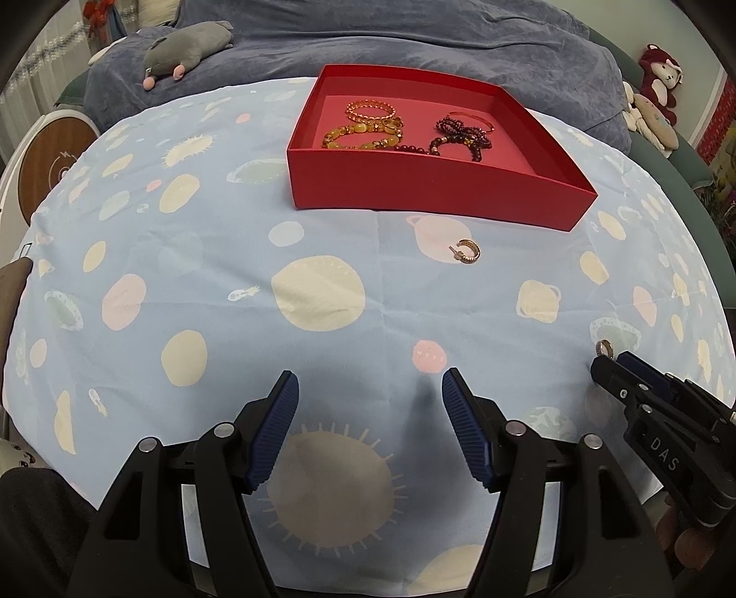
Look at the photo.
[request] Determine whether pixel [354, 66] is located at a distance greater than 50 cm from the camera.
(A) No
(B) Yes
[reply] A
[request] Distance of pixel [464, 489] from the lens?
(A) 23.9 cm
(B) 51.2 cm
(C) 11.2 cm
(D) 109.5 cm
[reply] C
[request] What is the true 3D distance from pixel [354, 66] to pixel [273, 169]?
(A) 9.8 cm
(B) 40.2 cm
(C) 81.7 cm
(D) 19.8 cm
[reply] D
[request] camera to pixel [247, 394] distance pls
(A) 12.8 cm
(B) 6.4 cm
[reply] A
